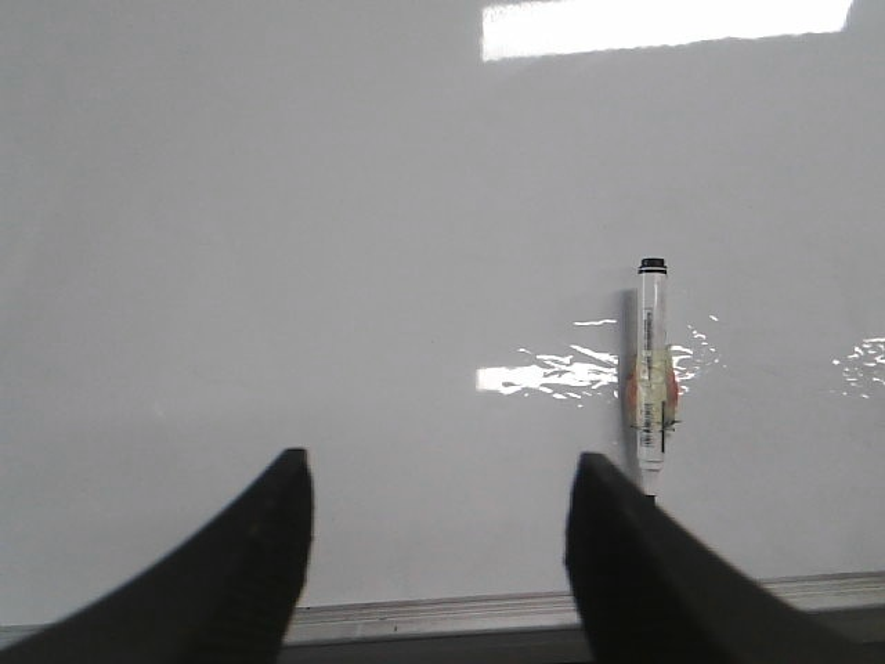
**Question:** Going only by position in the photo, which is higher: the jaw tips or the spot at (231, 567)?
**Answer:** In the photo, the jaw tips appear higher than the spot at (231, 567).

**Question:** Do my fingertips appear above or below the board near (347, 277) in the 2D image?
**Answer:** In the 2D image, the fingertips are below the board near (347, 277).

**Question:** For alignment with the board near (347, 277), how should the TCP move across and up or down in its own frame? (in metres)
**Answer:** Move 0.052 metres left and 0.055 metres down.

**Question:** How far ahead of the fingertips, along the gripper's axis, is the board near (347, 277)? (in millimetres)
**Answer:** Close to 287 millimetres.

